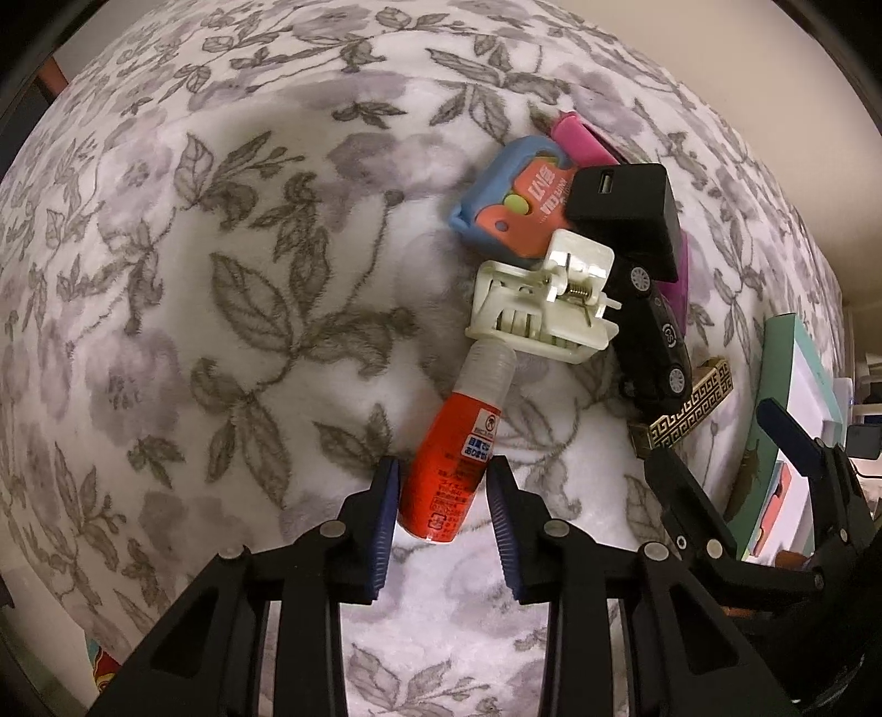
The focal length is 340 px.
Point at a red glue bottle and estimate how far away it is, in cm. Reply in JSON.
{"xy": [451, 459], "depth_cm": 10.8}
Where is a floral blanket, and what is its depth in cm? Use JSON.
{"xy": [237, 277], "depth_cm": 11.9}
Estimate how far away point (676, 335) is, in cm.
11.5
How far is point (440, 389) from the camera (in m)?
0.13
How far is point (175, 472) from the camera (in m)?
0.11
